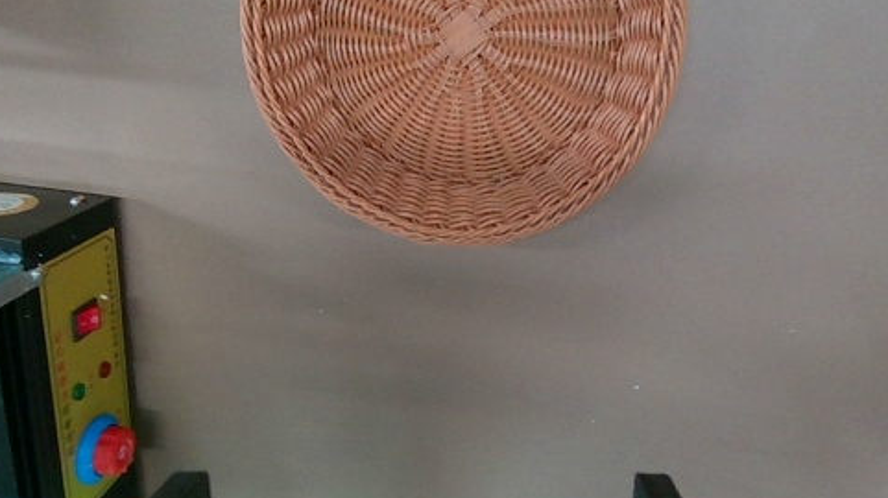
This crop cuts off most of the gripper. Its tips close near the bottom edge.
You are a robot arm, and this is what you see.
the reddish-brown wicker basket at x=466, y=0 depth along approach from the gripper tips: 37.2 centimeters
